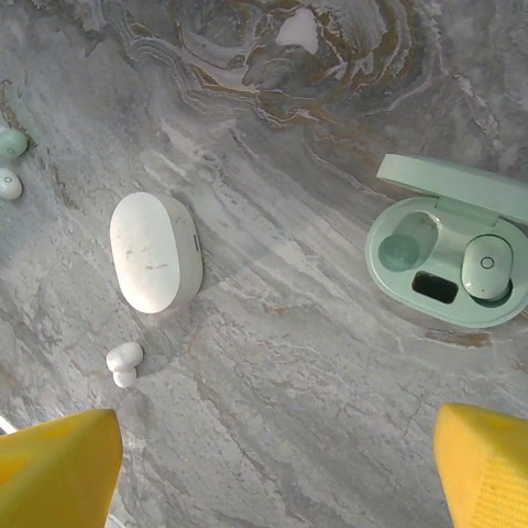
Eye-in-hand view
Measure the gap from the fingertips to the pale green oval charging case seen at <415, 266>.
A) 8.9 centimetres B) 16.7 centimetres C) 31.1 centimetres

A)

Measure the gap from the fingertips to the white earbud seen at <125, 356>.
A) 16.4 centimetres B) 59.1 centimetres C) 38.6 centimetres D) 25.2 centimetres

A)

